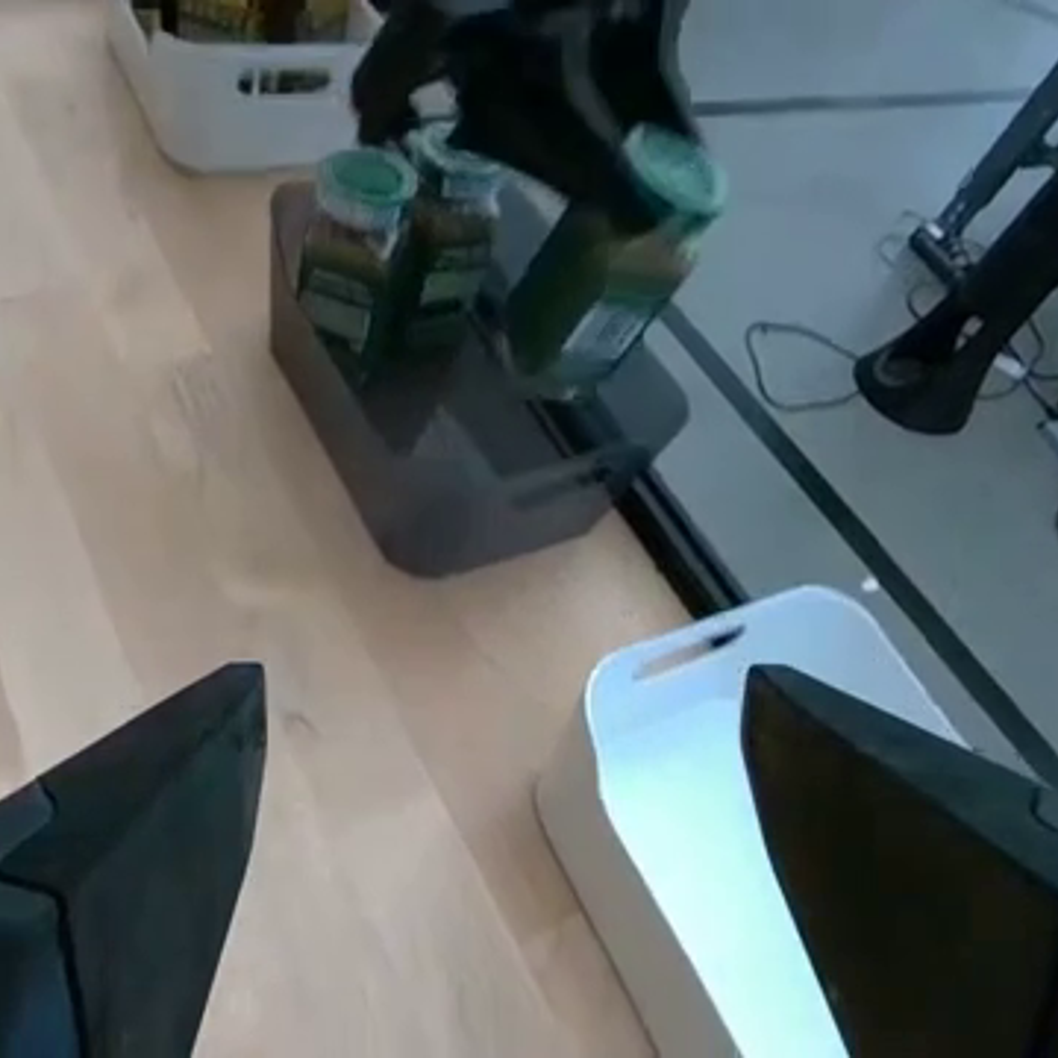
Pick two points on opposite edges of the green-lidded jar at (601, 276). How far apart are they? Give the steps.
True size ≈ 11.3 cm
Endpoints: (524, 377), (701, 146)
Apparent size = √((701 − 524)² + (377 − 146)²) = 291 px
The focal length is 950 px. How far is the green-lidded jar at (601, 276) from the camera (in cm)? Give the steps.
Depth = focal length × true size / apparent size = 950 × 11.3 / 291 = 36.9 cm
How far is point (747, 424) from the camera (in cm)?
189.6
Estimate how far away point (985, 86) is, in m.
3.268
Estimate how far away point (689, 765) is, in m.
0.401
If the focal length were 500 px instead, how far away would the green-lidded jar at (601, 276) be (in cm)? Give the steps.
Depth = focal length × true size / apparent size = 500 × 11.3 / 291 = 19.4 cm
